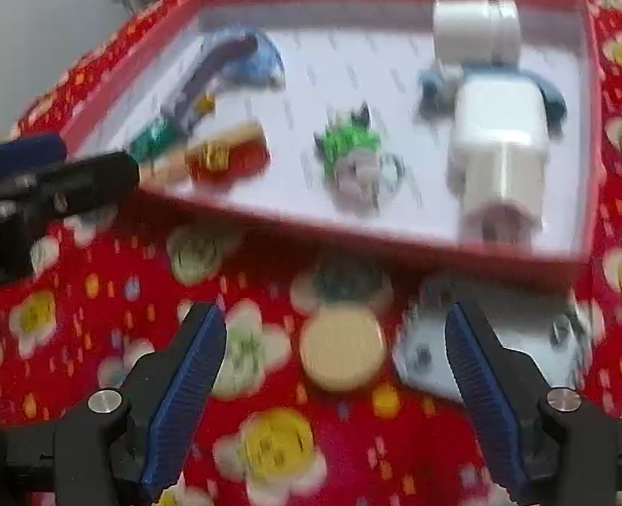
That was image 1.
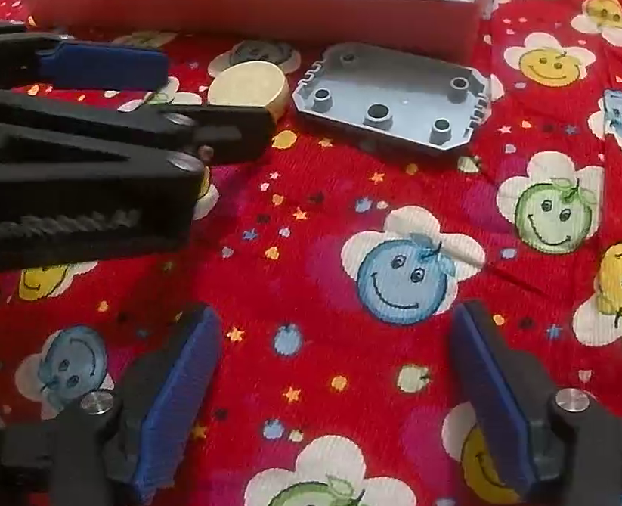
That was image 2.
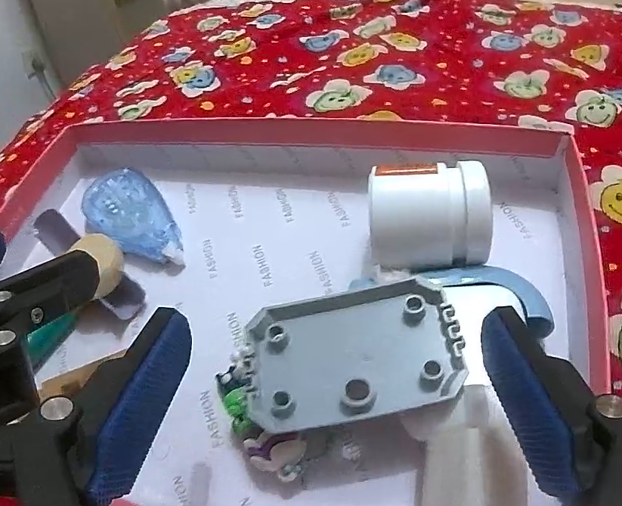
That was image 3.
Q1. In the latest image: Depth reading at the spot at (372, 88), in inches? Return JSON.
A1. {"answer_in": 10.9}

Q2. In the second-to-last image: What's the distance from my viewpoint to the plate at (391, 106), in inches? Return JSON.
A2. {"answer_in": 6.2}

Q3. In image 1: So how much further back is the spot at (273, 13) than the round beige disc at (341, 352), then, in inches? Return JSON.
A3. {"answer_in": 5.3}

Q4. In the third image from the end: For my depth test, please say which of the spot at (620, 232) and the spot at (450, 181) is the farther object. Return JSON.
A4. {"answer": "spot at (450, 181)"}

